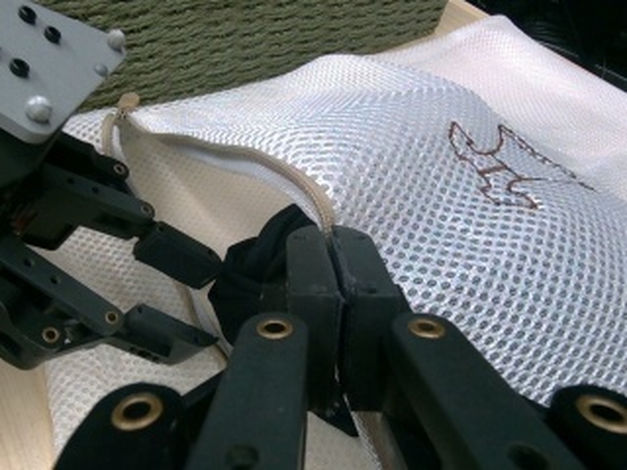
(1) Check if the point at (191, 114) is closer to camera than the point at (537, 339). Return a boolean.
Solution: False
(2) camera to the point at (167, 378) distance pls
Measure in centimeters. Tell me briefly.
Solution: About 19.5cm from the camera.
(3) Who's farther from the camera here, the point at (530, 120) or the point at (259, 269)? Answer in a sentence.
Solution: The point at (530, 120) is the farther one.
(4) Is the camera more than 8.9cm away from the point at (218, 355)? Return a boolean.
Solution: True
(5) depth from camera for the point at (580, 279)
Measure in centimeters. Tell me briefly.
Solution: Roughly 15.7cm from the viewpoint.
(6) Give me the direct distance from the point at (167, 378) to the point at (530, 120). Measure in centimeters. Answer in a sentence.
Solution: It's about 33.1cm.
